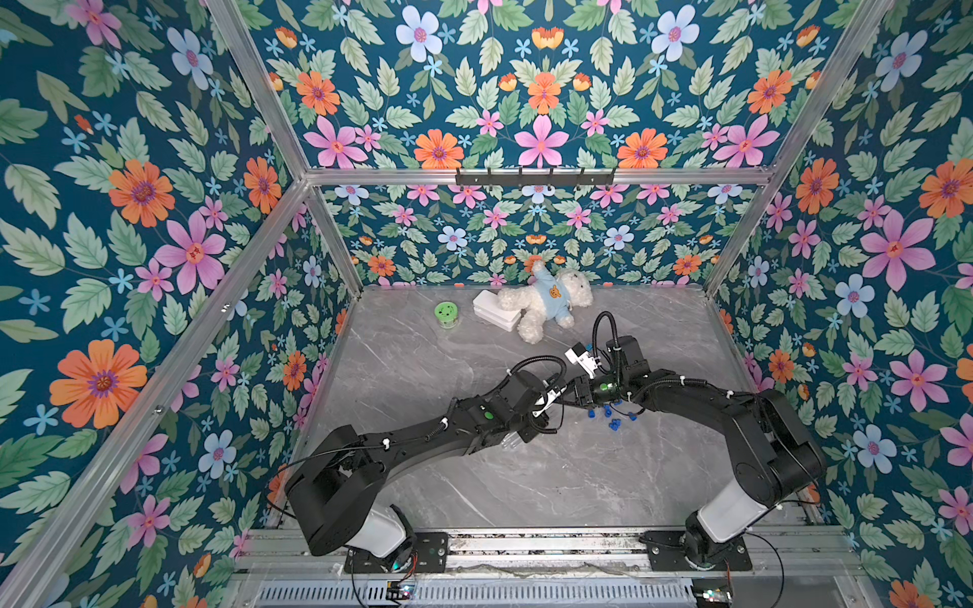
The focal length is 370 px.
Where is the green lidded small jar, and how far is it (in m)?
(447, 314), 1.102 m
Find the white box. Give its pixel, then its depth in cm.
(487, 306), 111.8 cm
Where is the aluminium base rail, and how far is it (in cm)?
(264, 551), 77.1 cm
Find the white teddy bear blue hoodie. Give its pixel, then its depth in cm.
(553, 296), 109.5 cm
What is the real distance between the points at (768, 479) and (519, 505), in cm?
51.5
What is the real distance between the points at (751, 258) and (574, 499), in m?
0.83
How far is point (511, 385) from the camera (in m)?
0.65
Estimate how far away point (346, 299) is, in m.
1.23
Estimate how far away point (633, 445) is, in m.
0.90
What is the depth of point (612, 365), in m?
0.78
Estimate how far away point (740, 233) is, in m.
1.07
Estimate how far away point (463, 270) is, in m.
1.22
